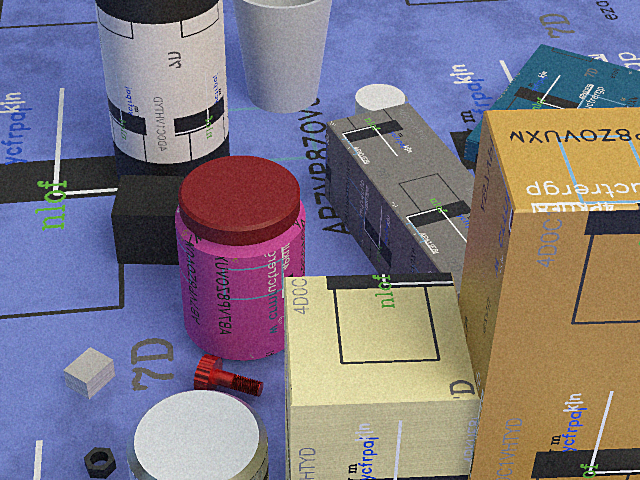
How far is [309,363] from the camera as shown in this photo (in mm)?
427

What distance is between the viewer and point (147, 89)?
77.8cm

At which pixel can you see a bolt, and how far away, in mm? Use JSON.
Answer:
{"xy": [216, 376], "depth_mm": 693}

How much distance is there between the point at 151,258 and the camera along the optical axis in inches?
31.14

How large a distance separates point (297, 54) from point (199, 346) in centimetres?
28.5

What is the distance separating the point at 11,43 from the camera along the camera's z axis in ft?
3.348

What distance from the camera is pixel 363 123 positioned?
2.654ft

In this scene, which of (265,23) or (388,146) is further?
(265,23)

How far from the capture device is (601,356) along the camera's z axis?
1.308ft

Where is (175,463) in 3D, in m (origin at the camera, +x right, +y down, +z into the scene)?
(-0.066, 0.102, 0.510)

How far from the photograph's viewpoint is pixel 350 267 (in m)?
0.795

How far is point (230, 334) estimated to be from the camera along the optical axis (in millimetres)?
703

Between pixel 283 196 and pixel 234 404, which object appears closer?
pixel 234 404

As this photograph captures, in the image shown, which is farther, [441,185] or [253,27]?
[253,27]

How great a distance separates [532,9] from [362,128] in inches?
14.09

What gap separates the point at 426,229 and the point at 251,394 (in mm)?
153

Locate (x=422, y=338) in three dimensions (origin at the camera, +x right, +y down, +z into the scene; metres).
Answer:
(0.040, 0.039, 0.438)

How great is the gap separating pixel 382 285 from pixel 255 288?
22.7 centimetres
